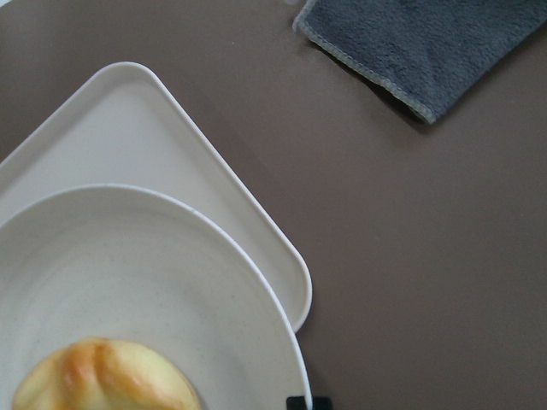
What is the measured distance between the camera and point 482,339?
22.9cm

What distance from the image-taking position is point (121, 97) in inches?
11.51

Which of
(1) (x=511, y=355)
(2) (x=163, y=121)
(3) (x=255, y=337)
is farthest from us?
(2) (x=163, y=121)

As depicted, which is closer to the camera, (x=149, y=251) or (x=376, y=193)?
(x=149, y=251)

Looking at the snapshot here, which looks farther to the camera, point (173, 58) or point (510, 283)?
point (173, 58)

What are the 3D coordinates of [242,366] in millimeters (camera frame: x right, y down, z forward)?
(-15, 75, 183)

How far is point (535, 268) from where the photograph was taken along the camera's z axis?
226 millimetres

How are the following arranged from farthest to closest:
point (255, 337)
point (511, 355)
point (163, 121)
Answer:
1. point (163, 121)
2. point (511, 355)
3. point (255, 337)

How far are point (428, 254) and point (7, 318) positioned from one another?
0.241 m

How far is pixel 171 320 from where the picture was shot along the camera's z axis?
0.192 m

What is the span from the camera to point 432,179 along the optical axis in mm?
242

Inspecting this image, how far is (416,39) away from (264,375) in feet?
0.700

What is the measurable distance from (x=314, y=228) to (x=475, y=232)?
3.78 inches

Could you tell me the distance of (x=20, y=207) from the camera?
30.0 cm

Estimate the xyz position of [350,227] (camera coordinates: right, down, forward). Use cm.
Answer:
(4.8, 1.5, 25.0)

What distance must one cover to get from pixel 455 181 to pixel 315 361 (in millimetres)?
140

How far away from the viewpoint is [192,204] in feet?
0.893

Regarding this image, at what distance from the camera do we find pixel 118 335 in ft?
0.645

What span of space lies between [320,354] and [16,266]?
18.0cm

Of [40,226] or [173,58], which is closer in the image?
[40,226]

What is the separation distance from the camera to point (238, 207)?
0.266 meters

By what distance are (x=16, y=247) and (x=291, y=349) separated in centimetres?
14.8

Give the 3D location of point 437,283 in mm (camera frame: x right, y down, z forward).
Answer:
(97, 48, 237)
